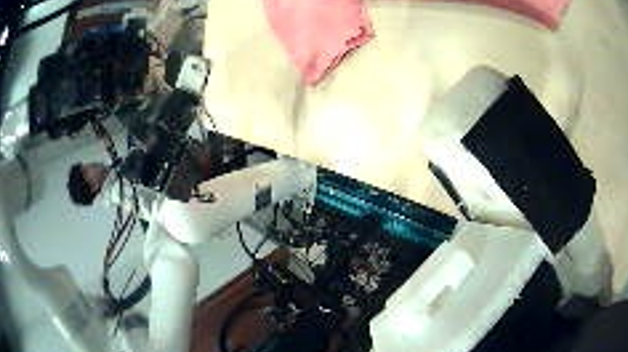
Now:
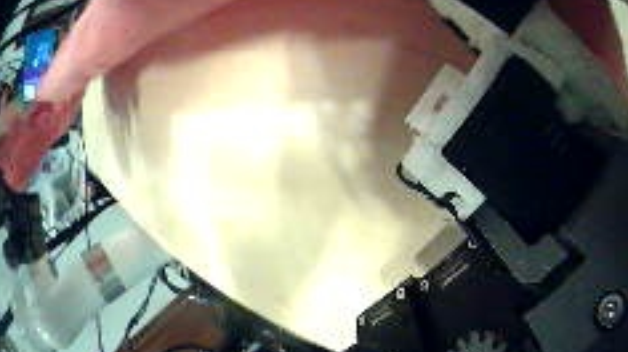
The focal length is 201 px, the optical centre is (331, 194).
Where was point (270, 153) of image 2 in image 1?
[433, 83]
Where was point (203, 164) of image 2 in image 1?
[390, 91]
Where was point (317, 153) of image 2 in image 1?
[454, 82]
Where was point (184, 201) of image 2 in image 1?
[366, 116]
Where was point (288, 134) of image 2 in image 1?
[442, 76]
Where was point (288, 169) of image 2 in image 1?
[441, 89]
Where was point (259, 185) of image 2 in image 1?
[426, 98]
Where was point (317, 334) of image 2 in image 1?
[443, 195]
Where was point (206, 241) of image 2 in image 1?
[376, 140]
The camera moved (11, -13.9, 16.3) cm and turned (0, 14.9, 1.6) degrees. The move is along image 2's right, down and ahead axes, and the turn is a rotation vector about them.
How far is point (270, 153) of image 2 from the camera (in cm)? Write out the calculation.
Match in image 1: (433, 83)
Lens distortion: too large to triangulate
Estimated depth ≈ 11.5 cm
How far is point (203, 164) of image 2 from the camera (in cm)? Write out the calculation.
Match in image 1: (390, 91)
Lens distortion: too large to triangulate
Estimated depth ≈ 13.8 cm
